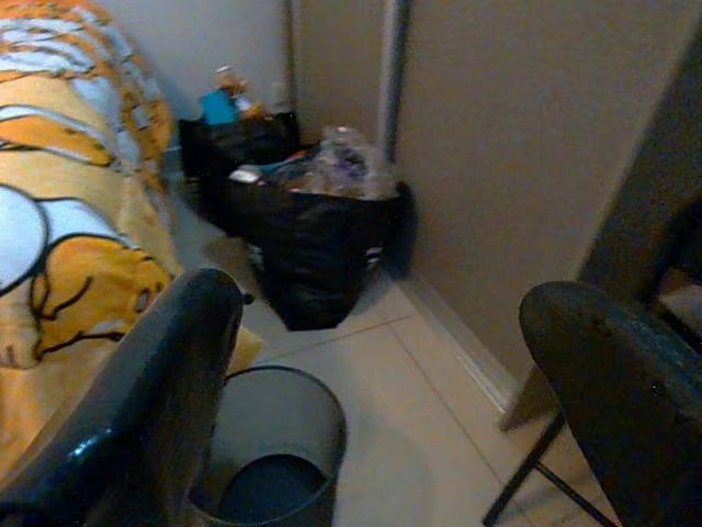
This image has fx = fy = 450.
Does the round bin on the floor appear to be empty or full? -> Empty
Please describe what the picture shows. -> The picture shows the corner of a room with a yellow cartoon-patterned cover on the left, filled black bags against the wall, and a round bin on a tiled floor between two dark gripper fingers.
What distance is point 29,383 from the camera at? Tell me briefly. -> About 16.7 inches.
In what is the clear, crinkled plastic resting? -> In a black bag
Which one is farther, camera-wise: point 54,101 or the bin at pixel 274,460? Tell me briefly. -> The bin at pixel 274,460, by depth.
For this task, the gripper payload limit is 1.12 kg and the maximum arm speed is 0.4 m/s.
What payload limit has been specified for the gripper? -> 1.12 kg
